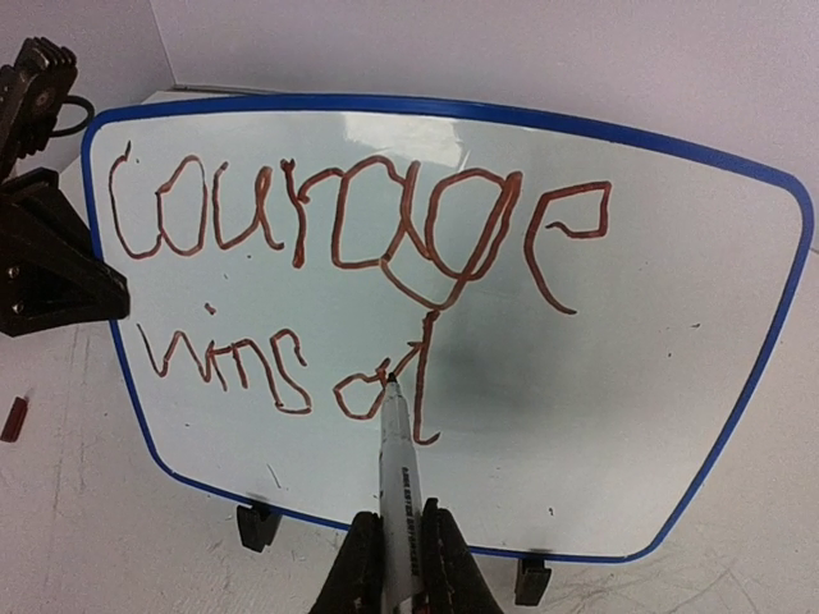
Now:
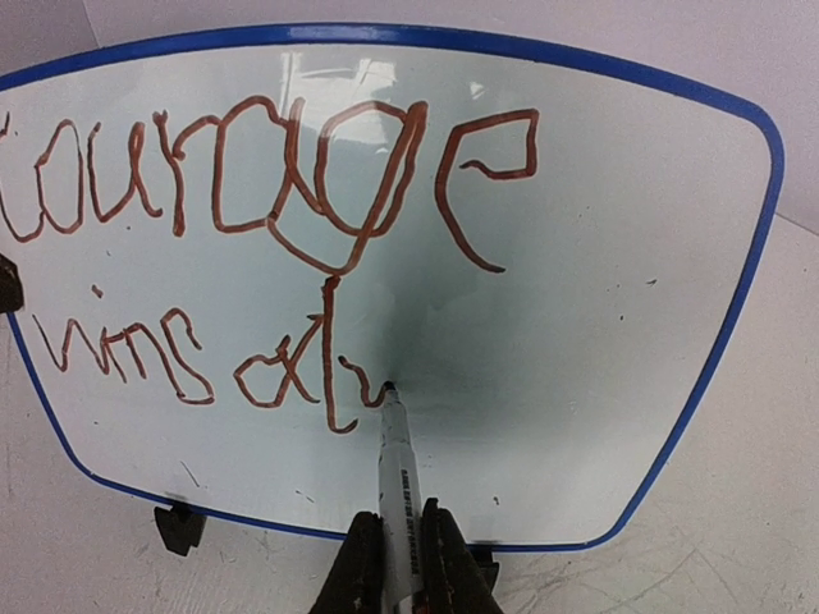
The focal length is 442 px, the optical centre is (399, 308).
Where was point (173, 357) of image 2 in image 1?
[277, 371]
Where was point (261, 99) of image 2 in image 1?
[382, 158]
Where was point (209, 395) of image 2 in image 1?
[306, 406]
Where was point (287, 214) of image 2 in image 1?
[398, 257]
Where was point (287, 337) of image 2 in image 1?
[387, 359]
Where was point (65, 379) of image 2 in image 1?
[163, 384]
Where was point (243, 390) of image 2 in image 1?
[340, 403]
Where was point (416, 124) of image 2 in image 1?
[512, 190]
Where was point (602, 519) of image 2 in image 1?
[642, 535]
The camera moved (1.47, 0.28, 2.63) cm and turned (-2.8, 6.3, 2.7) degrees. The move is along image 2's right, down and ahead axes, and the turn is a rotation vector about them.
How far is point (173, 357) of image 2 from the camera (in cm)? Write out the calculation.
Same point in image 1: (277, 371)
Lens distortion: too large to triangulate
Estimated depth ≈ 15.3 cm
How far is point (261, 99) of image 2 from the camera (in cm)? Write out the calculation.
Same point in image 1: (382, 158)
Lens distortion: too large to triangulate
Estimated depth ≈ 10.8 cm
